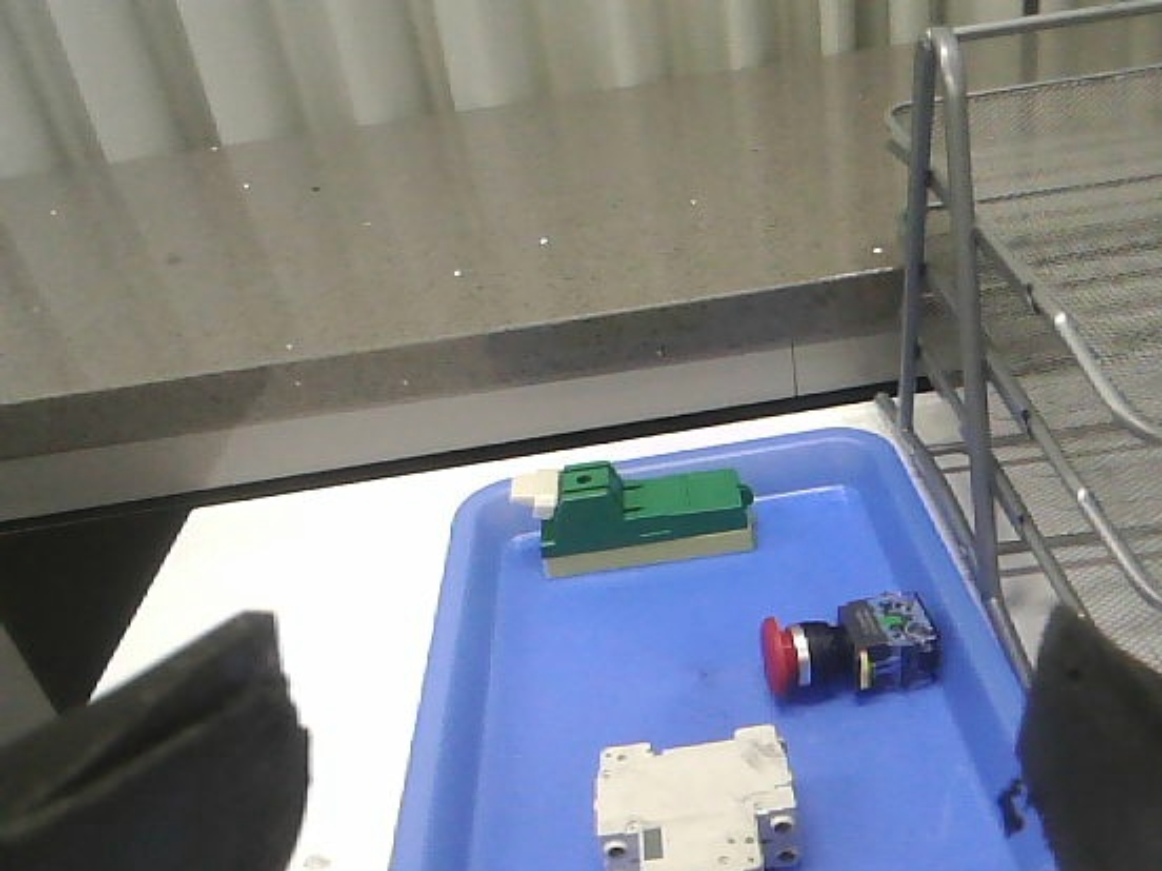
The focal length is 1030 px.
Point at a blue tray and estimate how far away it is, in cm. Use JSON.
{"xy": [550, 672], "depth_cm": 51.7}
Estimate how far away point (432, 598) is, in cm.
58.6
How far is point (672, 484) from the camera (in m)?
0.586
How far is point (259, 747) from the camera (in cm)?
8.9
